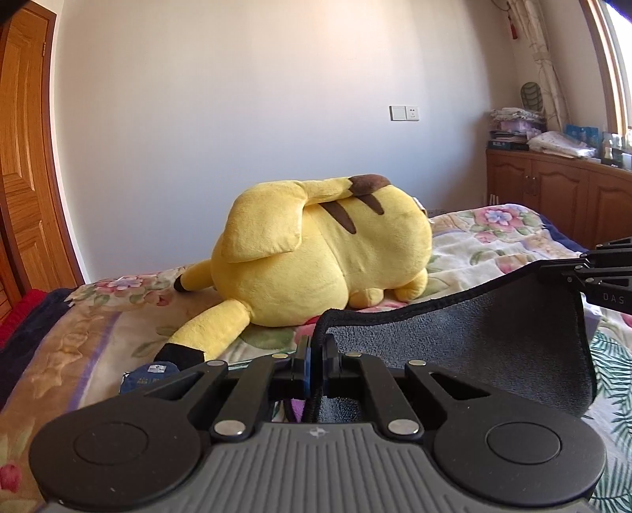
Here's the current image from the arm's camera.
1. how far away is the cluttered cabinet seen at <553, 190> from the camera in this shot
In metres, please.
1.056 metres
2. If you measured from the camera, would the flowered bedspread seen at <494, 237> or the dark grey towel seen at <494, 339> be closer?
the dark grey towel
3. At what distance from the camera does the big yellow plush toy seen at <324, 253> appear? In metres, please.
0.438 metres
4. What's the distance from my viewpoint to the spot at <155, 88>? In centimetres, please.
103.6 centimetres
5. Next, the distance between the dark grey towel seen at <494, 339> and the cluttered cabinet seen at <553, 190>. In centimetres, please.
141.9 centimetres
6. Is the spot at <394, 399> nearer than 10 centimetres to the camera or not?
yes
